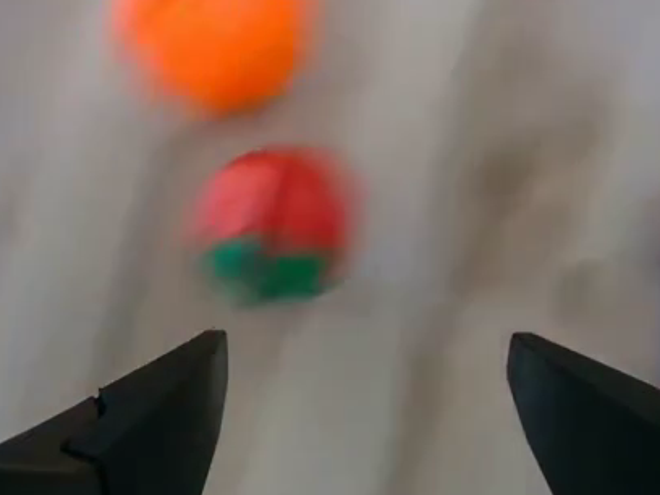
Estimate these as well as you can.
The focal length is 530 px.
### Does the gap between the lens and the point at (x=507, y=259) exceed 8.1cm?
Yep.

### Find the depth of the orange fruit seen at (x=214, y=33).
It's roughly 13.2cm from the lens.

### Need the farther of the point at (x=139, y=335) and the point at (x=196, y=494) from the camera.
That would be the point at (x=139, y=335).

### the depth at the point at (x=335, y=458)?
Roughly 17.1cm.

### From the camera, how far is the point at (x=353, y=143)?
The point at (x=353, y=143) sits about 17.1cm away.

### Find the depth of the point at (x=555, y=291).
About 18.3cm from the camera.

